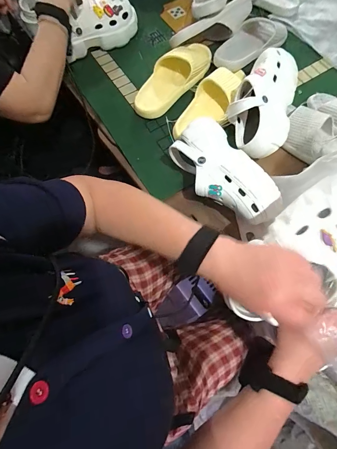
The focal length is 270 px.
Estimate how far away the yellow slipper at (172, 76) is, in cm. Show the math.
Edges: (136, 112), (206, 46)
True span across the line of sight ≈ 24.0 cm
Span in pixels = √((206 - 136)² + (112 - 46)²) = 96 px
Depth = focal length · true span / span in pixels = 270 · 24.0 / 96 = 67.5 cm
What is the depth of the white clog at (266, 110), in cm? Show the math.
Edges: (292, 56), (242, 150)
True span across the line of sight ≈ 23.3 cm
Span in pixels = √((292 - 242)² + (150 - 56)²) = 106 px
Depth = focal length · true span / span in pixels = 270 · 23.3 / 106 = 59.3 cm
